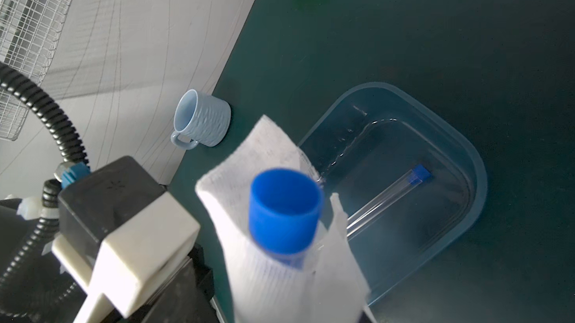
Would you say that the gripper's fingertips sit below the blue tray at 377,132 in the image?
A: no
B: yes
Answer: B
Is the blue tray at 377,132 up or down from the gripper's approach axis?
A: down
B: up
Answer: A
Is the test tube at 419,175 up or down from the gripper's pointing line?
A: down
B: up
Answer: A
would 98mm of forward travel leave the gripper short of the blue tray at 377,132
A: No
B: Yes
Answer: B
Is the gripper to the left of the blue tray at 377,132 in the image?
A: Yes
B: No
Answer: A
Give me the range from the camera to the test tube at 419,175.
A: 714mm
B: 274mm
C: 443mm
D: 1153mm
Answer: B
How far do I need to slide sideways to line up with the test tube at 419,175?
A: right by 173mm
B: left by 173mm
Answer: A
